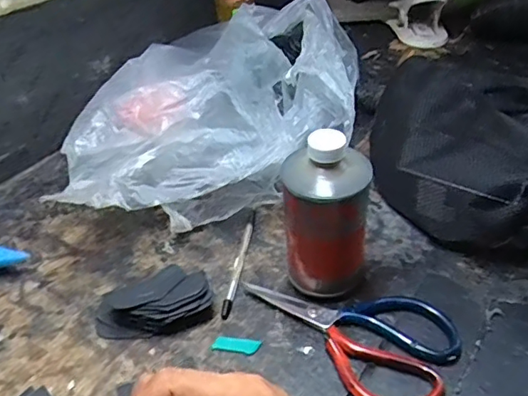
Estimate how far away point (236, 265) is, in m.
0.532
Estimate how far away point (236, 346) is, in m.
0.454
